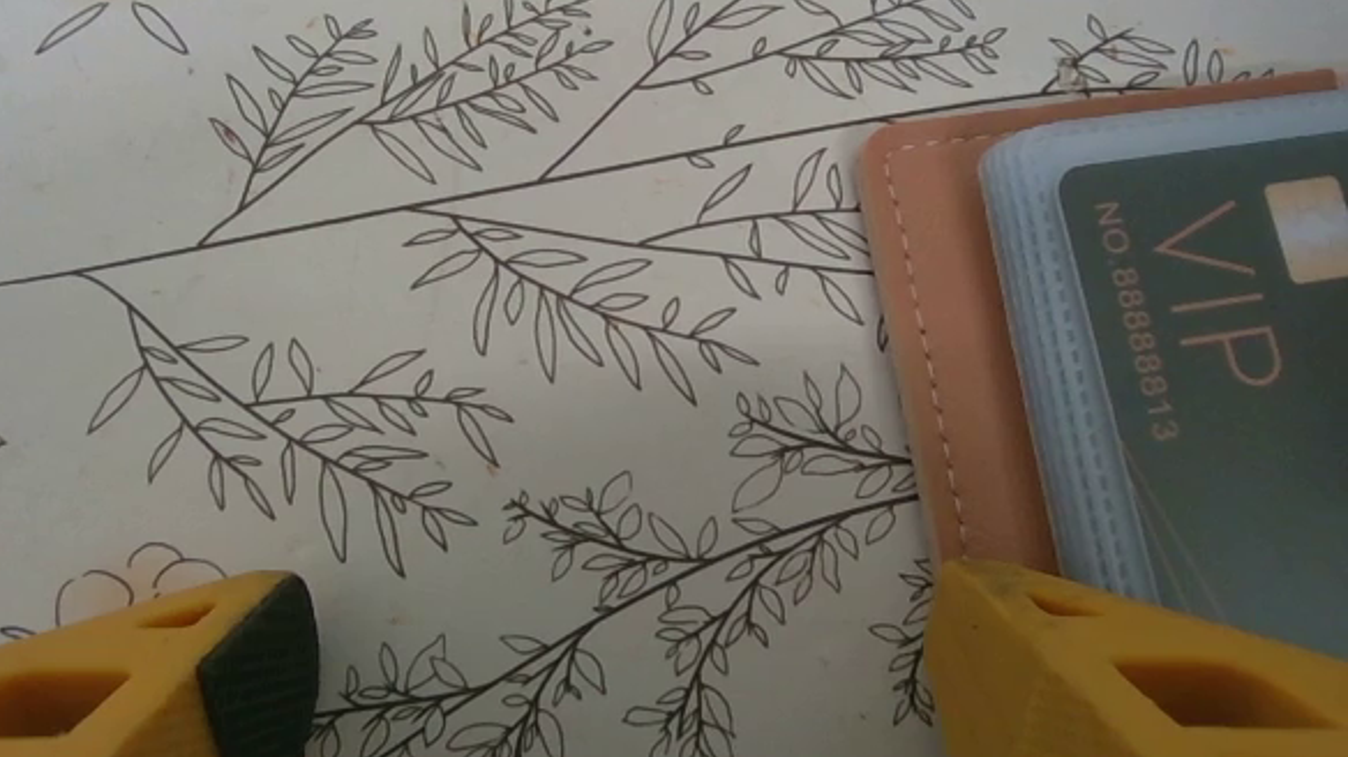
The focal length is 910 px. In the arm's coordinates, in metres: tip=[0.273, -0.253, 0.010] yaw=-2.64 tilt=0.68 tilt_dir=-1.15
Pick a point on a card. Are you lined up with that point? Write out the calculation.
Card: at (1233, 368)
Going straight down, the gripper lands at: (615, 608)
Offset right in the picture ≈ 0.064 m
Offset up in the picture ≈ 0.023 m
Picture right, in the arm's axes = (cos(yaw), sin(yaw)) = (cos(-2.64), sin(-2.64)) = (-0.877, -0.481)
Picture up, in the arm's axes = (-sin(yaw), cos(yaw)) = (0.481, -0.877)
Move = offset right * picture right + offset up * picture up = 0.064 * (-0.877, -0.481) + 0.023 * (0.481, -0.877) = (-0.045, -0.051) m
Target = tip + move = (0.273, -0.253) + (-0.045, -0.051) = (0.228, -0.304) m
Distance to move = sqrt((-0.045)^2 + (-0.051)^2) = 0.068 m
Lined up (within 0.02 m)? 0.068 >= 0.02, so no
